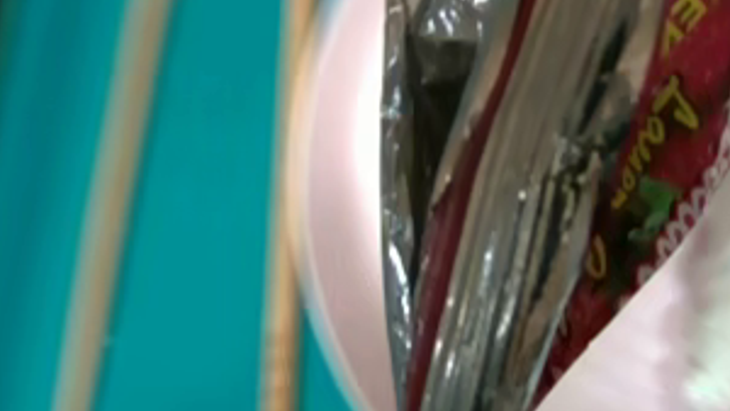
the surface at (x=281, y=239) camera distance - 8.4 inches
distance from camera to the surface at (x=339, y=181) - 7.5 inches
the surface at (x=103, y=105) depth - 9.2 inches
the surface at (x=217, y=32) distance from viewpoint - 8.7 inches
estimated depth of the surface at (x=339, y=395) - 8.3 inches
